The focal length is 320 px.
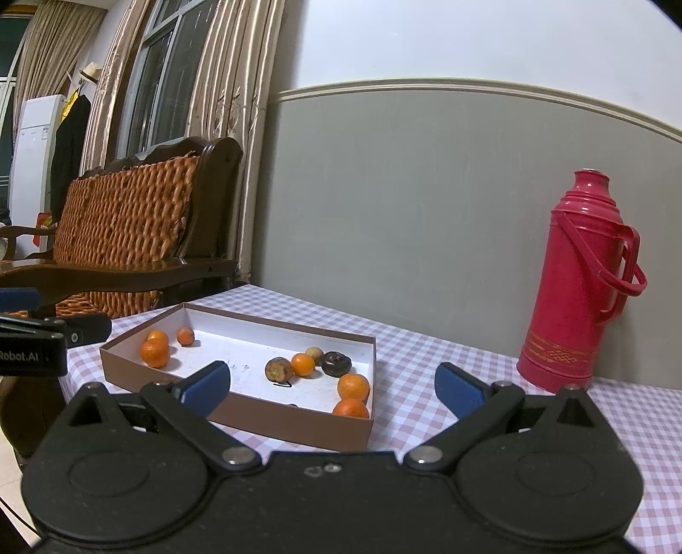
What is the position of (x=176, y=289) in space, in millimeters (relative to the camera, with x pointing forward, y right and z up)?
(693, -383, -1)

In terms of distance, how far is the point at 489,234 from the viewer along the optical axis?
1.907 feet

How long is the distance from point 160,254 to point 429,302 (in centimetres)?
67.1

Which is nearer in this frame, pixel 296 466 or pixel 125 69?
pixel 296 466

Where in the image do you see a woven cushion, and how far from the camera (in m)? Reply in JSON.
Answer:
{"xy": [123, 239], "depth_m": 0.859}

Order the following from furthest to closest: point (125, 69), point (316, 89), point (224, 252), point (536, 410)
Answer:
point (125, 69) → point (224, 252) → point (316, 89) → point (536, 410)

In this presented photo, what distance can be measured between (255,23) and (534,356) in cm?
111.8

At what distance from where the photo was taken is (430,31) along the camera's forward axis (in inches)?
22.21

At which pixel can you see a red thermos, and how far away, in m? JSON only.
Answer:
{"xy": [582, 281], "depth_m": 0.376}

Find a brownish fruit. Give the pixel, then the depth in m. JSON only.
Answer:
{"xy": [279, 369], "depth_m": 0.391}

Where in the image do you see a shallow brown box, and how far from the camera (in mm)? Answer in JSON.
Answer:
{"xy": [273, 420], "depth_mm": 285}

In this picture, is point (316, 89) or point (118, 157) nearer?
point (316, 89)

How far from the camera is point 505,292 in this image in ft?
1.901

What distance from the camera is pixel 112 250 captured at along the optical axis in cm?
89.3

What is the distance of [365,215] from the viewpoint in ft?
2.337

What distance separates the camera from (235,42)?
725mm

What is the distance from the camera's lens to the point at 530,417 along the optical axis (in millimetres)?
76

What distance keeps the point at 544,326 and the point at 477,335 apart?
19.0 centimetres

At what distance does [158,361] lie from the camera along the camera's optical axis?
1.181ft

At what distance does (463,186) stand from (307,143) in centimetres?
41.4

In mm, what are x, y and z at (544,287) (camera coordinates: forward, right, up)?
(452, 349, 4)
